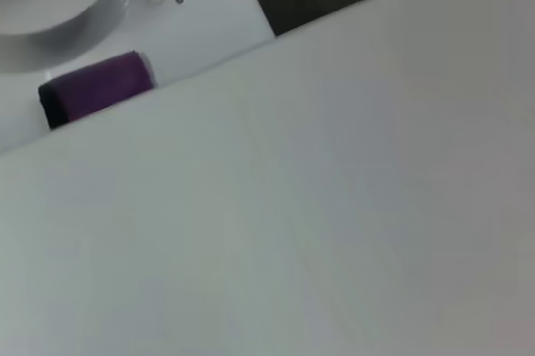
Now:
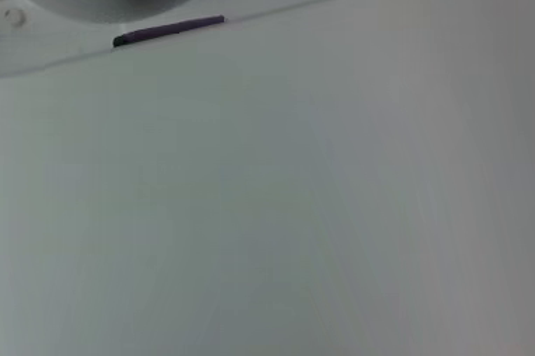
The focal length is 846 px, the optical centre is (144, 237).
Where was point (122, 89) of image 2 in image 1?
[43, 171]
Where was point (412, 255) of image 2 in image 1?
[290, 265]
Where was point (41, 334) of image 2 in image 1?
out of view
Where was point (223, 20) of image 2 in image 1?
[136, 54]
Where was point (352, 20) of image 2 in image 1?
[214, 88]
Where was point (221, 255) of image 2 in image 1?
[143, 290]
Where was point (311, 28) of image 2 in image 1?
[184, 100]
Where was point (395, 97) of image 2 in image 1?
[257, 143]
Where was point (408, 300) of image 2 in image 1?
[292, 300]
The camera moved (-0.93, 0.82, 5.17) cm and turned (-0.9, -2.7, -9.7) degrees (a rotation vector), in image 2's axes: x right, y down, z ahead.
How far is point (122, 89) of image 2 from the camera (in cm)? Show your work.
In image 1: (43, 171)
Lens distortion: small
With the camera's turn undone = (43, 171) rotated by (0.9, 2.7, 9.7) degrees = (97, 145)
Disparity in y = 145 - 89 = 56 px
Pixels from centre = 145 - 237 = -92 px
Depth = (focal length * move down - pixels from centre * move ahead) / disparity = (846 * 0.82 - (-92) * 5.17) / 56 = (693.72 - (-475.64)) / 56 = 1169.36 / 56 = 20.9 cm
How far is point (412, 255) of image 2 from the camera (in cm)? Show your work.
In image 1: (290, 265)
Lens distortion: small
With the camera's turn undone = (290, 265) rotated by (0.9, 2.7, 9.7) degrees = (325, 280)
Disparity in x = 325 - 412 = -87 px
Pixels from centre = 325 - 144 = 181 px
Depth = (focal length * move right - pixels from centre * move ahead) / disparity = (846 * (-0.93) - 181 * 5.17) / (-87) = (-786.78 - 935.77) / (-87) = -1722.55 / (-87) = 19.8 cm
